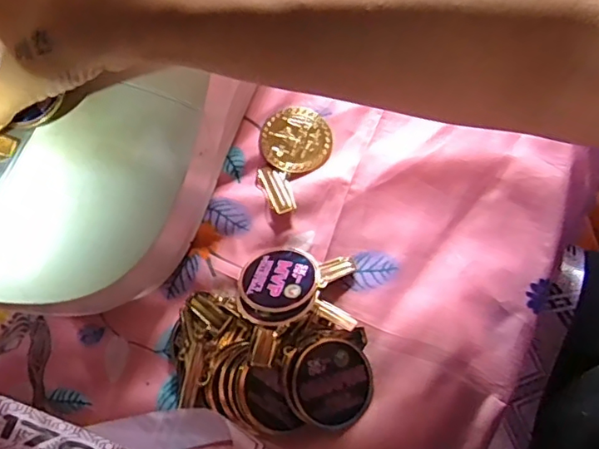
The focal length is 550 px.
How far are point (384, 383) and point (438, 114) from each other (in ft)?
0.523

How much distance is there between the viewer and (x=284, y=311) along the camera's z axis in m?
0.329

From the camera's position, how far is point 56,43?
252 mm

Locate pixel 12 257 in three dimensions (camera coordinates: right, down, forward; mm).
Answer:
(-147, 17, 281)

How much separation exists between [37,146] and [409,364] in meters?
0.248

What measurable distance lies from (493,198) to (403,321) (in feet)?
0.337

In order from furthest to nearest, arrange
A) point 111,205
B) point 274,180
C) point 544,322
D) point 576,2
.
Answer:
point 544,322, point 274,180, point 111,205, point 576,2

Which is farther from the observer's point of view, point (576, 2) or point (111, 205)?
point (111, 205)

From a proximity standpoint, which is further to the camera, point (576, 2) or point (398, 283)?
point (398, 283)

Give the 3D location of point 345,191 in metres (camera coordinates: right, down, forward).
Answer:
(0.031, -0.022, 0.367)

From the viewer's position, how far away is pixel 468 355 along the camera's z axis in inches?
13.15

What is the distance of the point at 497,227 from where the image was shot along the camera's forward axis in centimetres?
35.7

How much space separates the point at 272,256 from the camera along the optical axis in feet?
1.181

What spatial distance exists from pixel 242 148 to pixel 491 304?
0.199 metres

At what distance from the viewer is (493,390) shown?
33.4 centimetres

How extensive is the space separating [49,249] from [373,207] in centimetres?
19.7

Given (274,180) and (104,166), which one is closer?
(104,166)

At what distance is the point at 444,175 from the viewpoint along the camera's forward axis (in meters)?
0.362

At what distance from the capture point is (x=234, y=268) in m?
0.360

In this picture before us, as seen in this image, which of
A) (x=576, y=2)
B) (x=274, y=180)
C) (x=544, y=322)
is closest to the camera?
(x=576, y=2)

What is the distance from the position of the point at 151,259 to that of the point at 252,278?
66 mm

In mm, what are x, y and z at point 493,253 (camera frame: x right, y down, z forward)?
(125, 18, 352)

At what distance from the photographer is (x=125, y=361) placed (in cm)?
33.8
